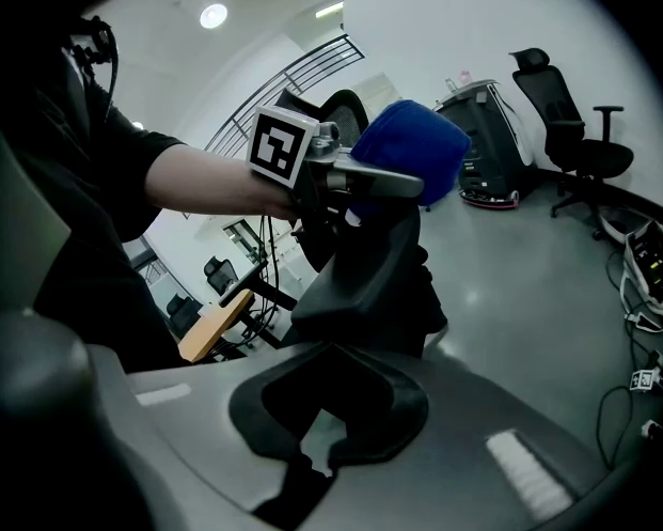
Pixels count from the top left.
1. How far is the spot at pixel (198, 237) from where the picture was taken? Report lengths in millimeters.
3827 mm
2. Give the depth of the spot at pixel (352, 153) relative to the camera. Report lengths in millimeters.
157 mm
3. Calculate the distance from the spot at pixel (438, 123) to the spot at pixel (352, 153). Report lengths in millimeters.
94 mm
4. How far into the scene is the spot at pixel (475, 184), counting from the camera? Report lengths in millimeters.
1066 mm
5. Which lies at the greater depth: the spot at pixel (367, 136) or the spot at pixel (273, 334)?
The spot at pixel (273, 334)
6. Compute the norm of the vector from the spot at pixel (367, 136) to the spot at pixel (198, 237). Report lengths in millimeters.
5356 mm
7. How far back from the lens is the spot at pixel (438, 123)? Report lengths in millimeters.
103 mm
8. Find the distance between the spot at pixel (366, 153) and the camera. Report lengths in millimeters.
148 mm
